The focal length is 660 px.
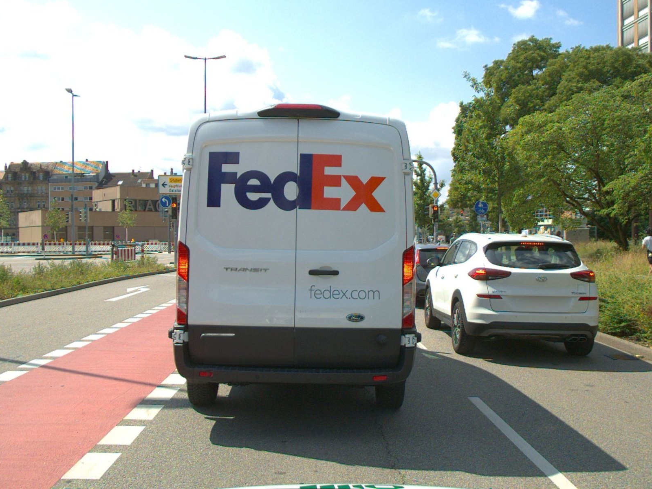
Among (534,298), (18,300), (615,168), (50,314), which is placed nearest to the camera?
(534,298)

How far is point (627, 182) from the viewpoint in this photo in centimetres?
2767

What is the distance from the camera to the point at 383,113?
5317 millimetres

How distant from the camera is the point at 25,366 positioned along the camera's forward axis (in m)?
7.75

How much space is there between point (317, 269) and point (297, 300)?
276 mm

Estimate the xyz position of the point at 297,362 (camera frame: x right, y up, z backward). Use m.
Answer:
(-0.22, -0.87, -5.12)

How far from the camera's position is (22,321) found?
1173 cm

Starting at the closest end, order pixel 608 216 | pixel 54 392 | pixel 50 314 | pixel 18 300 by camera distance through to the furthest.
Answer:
pixel 54 392, pixel 50 314, pixel 18 300, pixel 608 216

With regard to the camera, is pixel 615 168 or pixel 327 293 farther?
pixel 615 168

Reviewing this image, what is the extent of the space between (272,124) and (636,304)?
732cm

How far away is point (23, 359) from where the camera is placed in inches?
324

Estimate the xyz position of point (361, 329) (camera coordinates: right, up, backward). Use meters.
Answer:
(0.27, -0.63, -5.13)

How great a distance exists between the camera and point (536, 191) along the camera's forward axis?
98.8 feet

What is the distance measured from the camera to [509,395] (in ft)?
22.2

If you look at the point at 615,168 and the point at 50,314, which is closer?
the point at 50,314

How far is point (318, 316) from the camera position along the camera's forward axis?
507 cm

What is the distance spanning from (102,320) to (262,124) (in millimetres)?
8044

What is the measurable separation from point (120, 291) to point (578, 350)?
42.5ft

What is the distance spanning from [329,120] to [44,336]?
6.80 metres

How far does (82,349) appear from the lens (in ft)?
28.7

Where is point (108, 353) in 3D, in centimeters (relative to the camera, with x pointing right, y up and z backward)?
(-291, -138, -876)

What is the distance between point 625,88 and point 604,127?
1859 mm

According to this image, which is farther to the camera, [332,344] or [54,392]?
[54,392]
